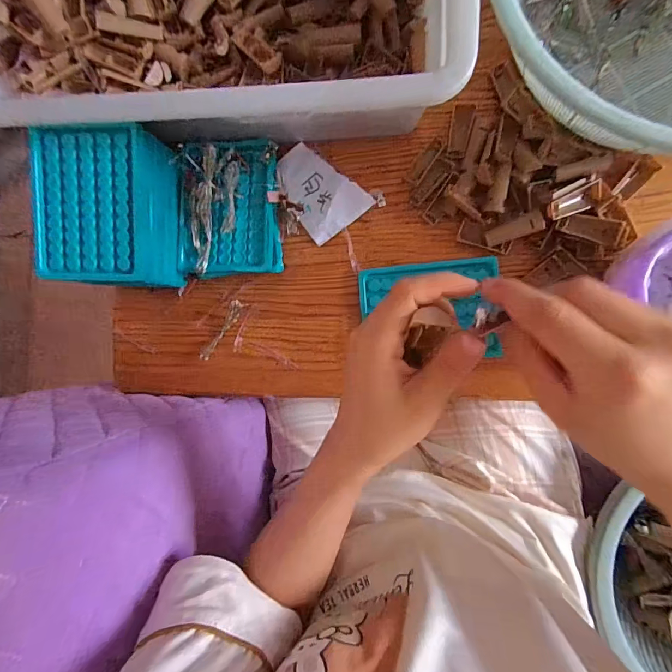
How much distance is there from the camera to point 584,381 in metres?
0.160

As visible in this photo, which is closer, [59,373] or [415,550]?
[415,550]

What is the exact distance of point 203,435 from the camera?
33.7 cm

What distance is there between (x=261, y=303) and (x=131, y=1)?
27.6cm

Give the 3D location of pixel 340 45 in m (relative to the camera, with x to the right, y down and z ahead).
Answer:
(0.004, -0.259, 0.336)

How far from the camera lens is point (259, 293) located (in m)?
0.399

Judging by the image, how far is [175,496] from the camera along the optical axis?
0.302 m

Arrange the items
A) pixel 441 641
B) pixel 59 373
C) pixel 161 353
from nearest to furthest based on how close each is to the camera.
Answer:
1. pixel 441 641
2. pixel 161 353
3. pixel 59 373

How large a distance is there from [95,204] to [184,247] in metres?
0.083

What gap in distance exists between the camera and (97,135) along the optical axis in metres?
0.315

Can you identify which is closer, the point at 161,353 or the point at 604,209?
the point at 604,209

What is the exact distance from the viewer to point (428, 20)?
31.1cm

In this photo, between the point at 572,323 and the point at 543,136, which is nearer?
the point at 572,323

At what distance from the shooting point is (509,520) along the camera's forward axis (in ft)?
1.154

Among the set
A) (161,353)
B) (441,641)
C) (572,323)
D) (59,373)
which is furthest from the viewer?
(59,373)

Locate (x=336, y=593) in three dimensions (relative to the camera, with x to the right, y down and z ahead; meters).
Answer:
(0.001, 0.220, 0.323)

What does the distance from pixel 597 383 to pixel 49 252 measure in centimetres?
40.7

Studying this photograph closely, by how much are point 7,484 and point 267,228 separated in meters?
0.277

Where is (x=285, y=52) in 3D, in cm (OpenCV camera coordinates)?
(-4.4, -24.7, 32.9)

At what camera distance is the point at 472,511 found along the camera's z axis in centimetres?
36.1

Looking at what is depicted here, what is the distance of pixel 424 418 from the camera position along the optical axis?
0.667ft

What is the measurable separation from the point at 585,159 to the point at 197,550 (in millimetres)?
479

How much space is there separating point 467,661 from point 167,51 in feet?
1.674
